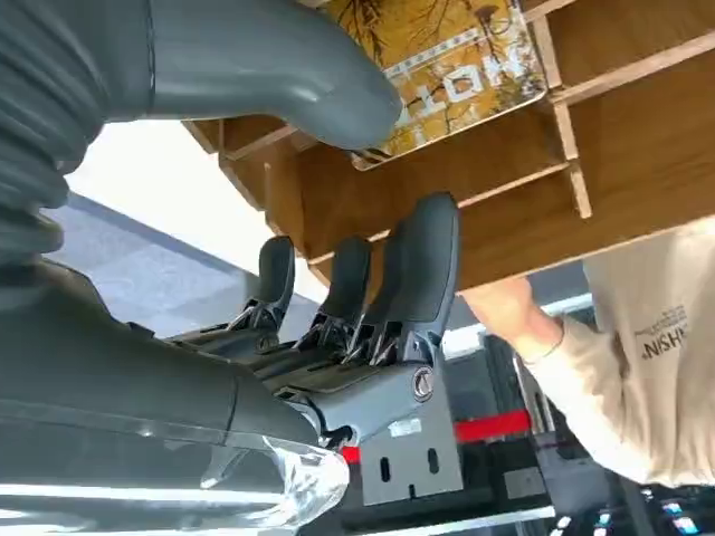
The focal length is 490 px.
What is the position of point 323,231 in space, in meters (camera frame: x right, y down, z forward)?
(-0.013, -0.014, 0.193)

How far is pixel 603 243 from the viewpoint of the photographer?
0.169 m

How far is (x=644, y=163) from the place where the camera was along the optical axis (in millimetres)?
170

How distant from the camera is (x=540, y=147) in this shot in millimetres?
162

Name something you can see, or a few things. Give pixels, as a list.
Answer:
- yellow card [451, 61]

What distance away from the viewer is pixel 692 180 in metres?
0.161

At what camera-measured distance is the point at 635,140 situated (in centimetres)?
17.4

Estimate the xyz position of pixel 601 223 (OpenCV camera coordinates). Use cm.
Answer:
(8.9, -1.6, 17.1)

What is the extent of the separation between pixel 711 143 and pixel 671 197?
0.078 ft

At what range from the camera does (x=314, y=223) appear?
19.5 centimetres

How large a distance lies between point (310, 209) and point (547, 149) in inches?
3.66

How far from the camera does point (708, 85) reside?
16.8 cm

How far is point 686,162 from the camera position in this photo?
0.536ft
